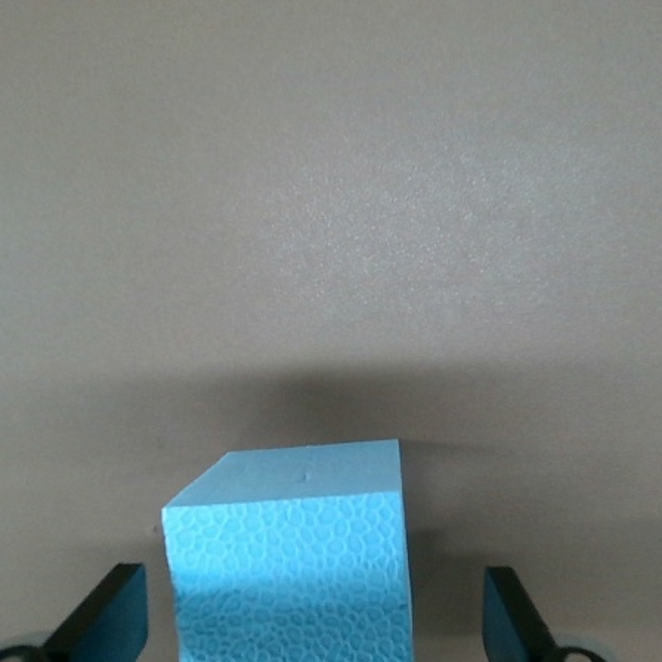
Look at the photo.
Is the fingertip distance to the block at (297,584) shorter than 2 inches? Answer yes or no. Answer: Yes
